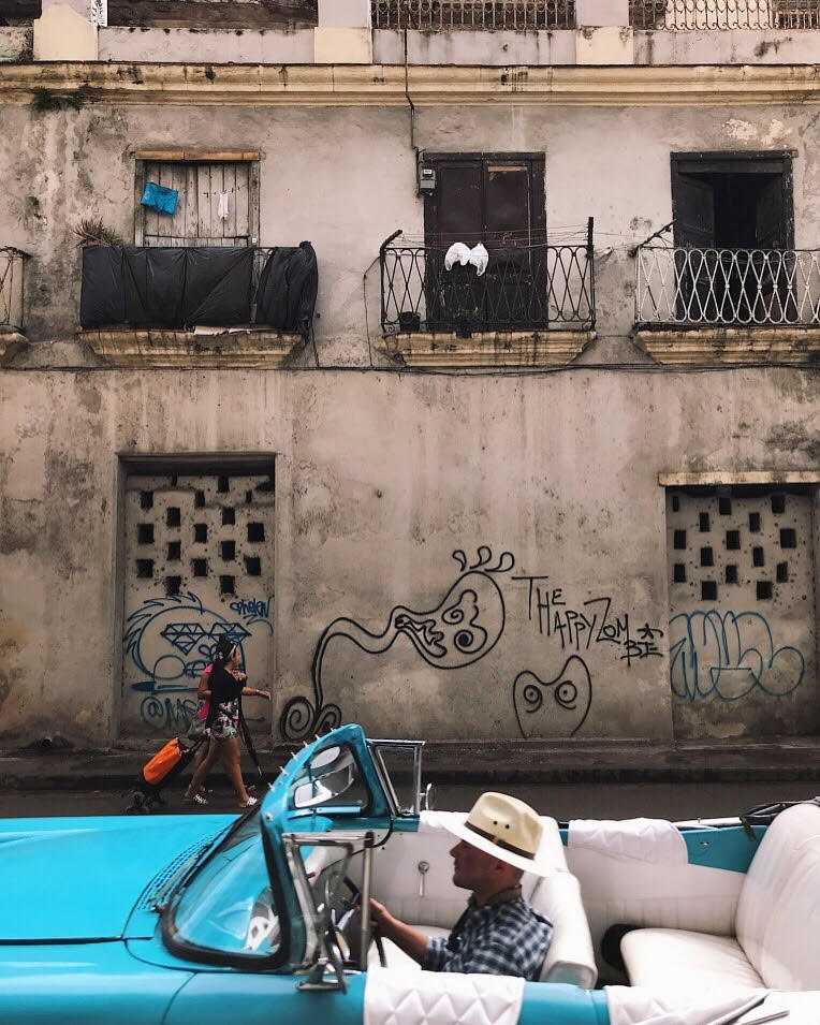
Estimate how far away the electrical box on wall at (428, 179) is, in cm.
1181.2
